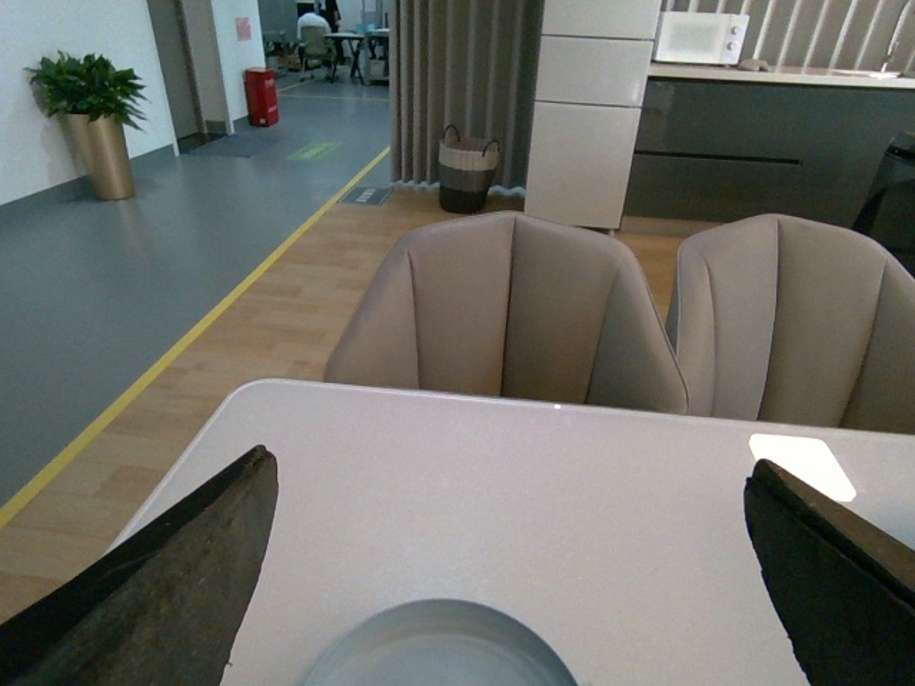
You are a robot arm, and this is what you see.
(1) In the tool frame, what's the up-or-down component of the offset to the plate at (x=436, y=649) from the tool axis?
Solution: down by 34.0cm
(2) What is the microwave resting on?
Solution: The kitchen counter.
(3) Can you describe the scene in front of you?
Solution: I'm looking across a pale table with a round dish at the near edge and two padded beige chairs on the far side. Behind them are a kitchen counter, a tall white cabinet, a curtain and a basket on a wood-look floor. To the left, a yellow line borders a grey-blue walkway with a potted plant, leading to an office area with desks.
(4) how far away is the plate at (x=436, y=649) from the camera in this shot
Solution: 42.9cm
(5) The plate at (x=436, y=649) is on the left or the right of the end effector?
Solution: left
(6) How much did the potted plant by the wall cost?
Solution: I can't tell its price from the photo.
